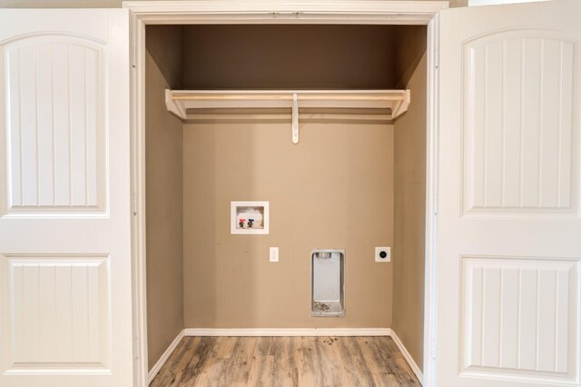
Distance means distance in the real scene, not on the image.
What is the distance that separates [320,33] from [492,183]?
5.57ft

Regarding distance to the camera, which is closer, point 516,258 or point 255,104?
point 516,258

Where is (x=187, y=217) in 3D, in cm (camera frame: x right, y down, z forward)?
(-80, 19, 246)

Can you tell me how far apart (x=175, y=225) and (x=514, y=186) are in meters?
2.08

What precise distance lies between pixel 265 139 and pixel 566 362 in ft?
7.05

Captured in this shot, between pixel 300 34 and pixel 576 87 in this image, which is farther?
pixel 300 34

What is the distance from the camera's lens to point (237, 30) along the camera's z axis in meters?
2.47

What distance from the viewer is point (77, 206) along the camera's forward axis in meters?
1.57

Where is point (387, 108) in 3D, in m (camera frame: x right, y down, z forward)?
(0.74, -0.65, 2.43)

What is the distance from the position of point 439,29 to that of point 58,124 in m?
1.93

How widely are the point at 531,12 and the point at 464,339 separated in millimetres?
1597

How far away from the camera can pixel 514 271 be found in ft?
5.03

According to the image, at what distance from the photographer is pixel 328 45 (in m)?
2.48

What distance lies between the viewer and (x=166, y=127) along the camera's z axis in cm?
214

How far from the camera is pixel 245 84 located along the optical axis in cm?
247

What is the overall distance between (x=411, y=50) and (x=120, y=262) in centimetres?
214

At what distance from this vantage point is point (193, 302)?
8.14 ft

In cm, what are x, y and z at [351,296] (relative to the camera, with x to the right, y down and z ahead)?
(48, 80, 249)

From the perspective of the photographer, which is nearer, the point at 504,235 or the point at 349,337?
the point at 504,235

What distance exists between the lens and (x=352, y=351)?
2.25 metres

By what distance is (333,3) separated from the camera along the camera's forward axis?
5.24 feet
